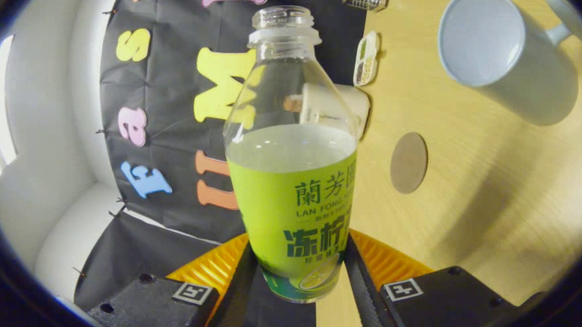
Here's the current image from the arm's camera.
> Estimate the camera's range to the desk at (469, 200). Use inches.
6.6in
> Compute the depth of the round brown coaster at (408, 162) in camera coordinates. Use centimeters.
32.3cm
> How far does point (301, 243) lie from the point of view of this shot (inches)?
3.6in
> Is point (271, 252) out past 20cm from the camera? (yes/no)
No
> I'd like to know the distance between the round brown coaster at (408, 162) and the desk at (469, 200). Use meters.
0.164m
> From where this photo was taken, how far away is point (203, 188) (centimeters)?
102.4cm
